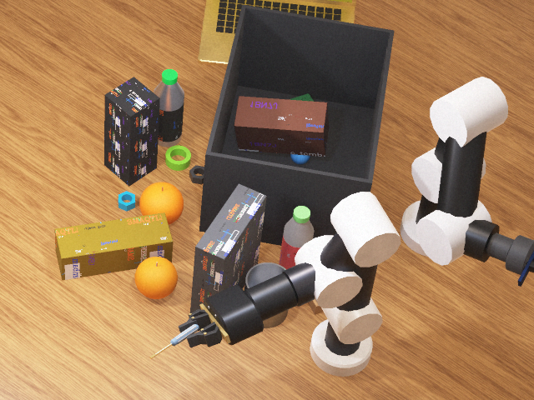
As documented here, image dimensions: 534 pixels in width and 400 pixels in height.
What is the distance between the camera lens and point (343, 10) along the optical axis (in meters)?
3.223

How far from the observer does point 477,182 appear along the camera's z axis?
8.490 ft

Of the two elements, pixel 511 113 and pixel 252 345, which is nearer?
pixel 252 345

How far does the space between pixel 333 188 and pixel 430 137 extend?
0.432 meters

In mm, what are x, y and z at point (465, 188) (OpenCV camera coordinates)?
(344, -19, 2577)

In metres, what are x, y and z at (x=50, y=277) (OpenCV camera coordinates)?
(-0.395, 0.142, 2.715)

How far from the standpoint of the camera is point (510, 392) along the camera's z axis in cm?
264.1

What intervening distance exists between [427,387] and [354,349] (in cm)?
14.9

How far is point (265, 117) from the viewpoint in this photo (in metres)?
2.841

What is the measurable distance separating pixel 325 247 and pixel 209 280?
0.827ft

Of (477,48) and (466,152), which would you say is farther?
(477,48)

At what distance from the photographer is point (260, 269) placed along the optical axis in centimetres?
268.0

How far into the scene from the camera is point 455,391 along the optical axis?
2.633 metres

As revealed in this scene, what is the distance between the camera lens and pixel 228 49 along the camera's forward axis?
10.222 ft

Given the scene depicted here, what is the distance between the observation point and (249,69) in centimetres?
302.3

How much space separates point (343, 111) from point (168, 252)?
1.761 ft

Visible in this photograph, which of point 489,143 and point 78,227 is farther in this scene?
point 489,143

